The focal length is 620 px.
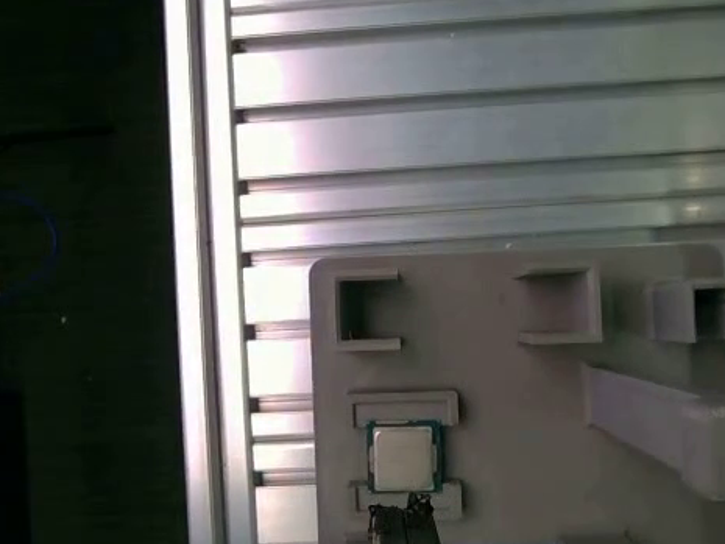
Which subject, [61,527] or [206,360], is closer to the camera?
[206,360]

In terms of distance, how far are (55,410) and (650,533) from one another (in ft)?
3.883

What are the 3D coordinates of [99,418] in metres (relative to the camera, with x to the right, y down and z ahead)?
(-0.520, 0.289, 1.208)

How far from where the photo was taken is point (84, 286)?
4.027 ft

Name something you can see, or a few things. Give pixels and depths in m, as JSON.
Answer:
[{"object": "desk", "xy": [493, 111], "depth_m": 0.340}, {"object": "grey tray", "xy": [524, 438], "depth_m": 0.322}]

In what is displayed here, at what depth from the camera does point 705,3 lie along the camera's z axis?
33.7cm

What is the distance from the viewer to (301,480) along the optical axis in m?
0.335

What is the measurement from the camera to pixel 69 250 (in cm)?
123.4

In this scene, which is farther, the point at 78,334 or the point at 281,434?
the point at 78,334

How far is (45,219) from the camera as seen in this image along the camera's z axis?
1.241m

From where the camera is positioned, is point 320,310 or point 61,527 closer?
point 320,310

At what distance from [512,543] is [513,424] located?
6.2cm

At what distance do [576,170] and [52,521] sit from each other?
125.6cm

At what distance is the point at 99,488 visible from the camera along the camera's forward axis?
1200mm

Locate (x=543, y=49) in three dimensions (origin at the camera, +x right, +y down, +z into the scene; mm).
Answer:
(100, -123, 340)

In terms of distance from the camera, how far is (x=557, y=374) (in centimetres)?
32.3

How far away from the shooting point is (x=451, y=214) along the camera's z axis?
1.109 ft

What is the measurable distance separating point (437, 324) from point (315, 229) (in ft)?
0.277
